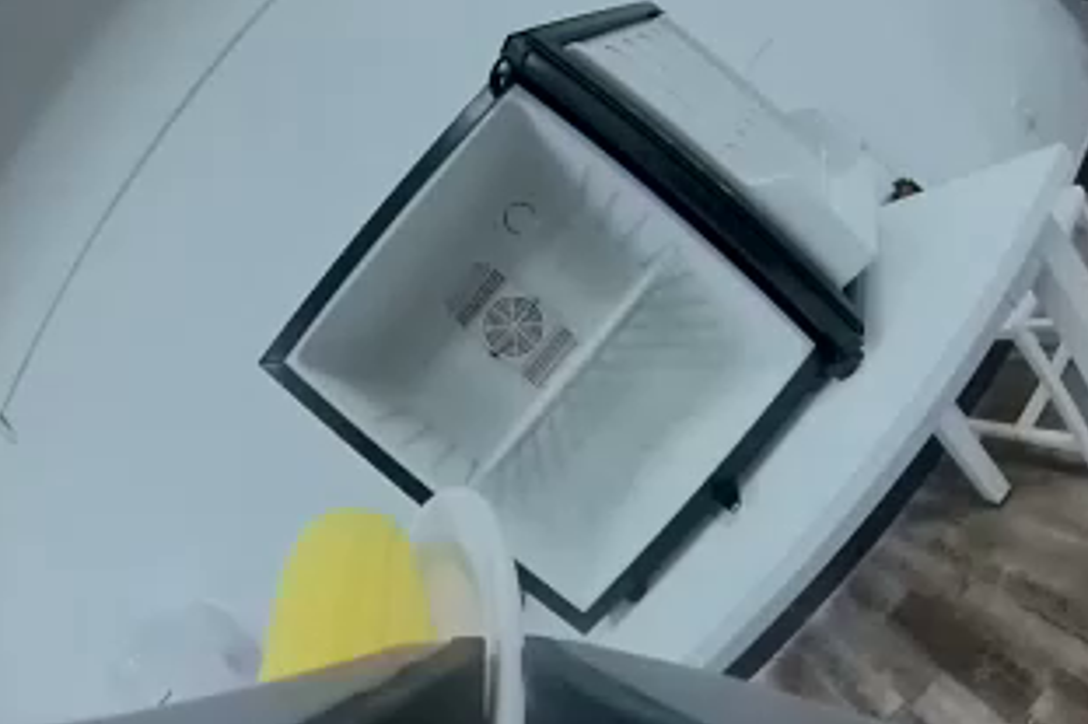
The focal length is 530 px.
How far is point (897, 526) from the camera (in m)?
1.13
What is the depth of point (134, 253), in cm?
123.5
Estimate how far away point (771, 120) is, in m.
0.66
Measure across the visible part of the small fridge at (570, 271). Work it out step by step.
True size ≈ 46.6 cm
Edge pixels: (428, 155), (775, 438)
Size in the image = √((775 - 428)² + (438 - 155)²) = 448 px
